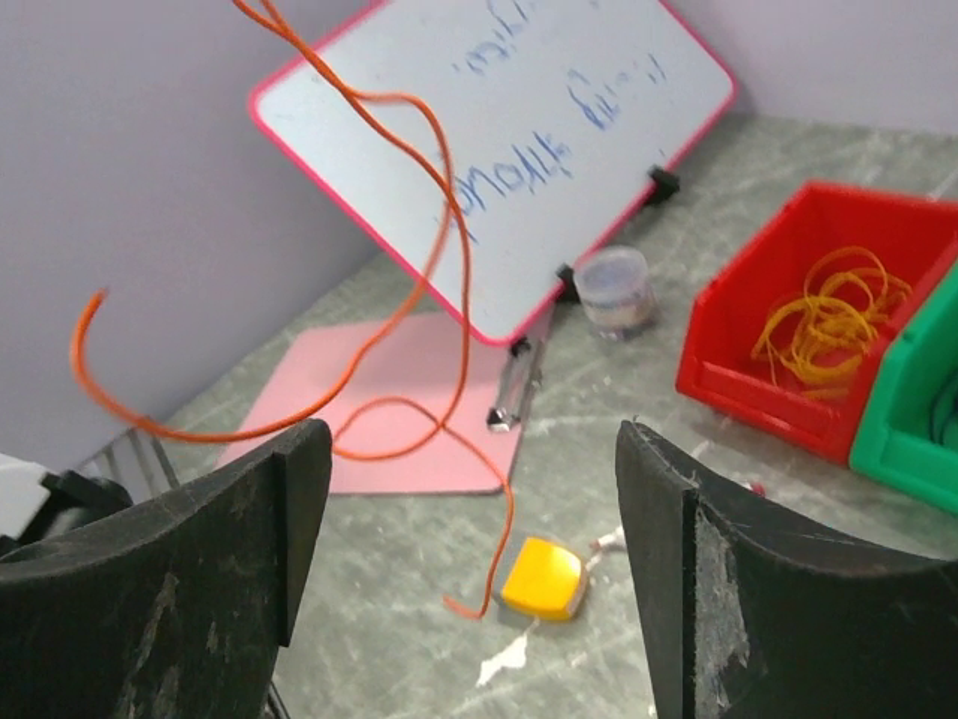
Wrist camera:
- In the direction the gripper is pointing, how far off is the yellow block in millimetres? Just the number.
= 69
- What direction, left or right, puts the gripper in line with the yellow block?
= right
